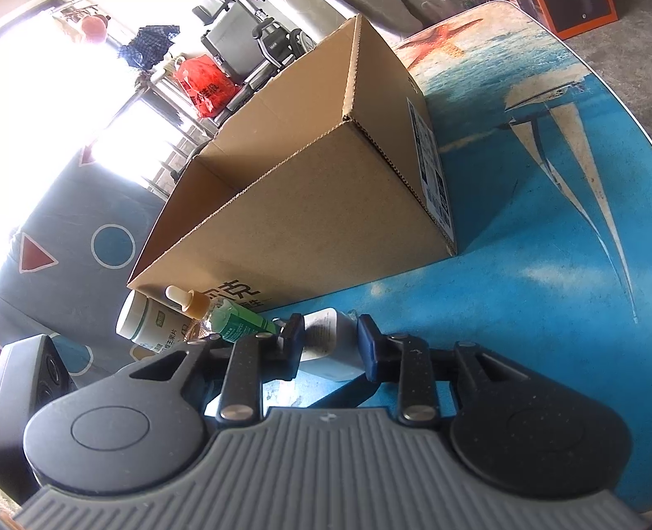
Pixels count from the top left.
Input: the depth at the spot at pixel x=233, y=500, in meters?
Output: 0.036 m
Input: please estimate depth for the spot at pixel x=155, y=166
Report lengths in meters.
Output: 1.528 m
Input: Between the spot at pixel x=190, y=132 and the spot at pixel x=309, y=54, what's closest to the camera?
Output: the spot at pixel x=309, y=54
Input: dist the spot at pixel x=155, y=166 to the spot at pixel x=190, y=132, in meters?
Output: 0.391 m
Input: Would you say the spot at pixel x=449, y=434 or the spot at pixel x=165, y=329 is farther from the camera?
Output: the spot at pixel x=165, y=329
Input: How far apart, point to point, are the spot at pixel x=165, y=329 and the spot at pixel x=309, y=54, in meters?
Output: 0.331 m
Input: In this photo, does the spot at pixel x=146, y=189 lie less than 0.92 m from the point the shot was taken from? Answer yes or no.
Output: no
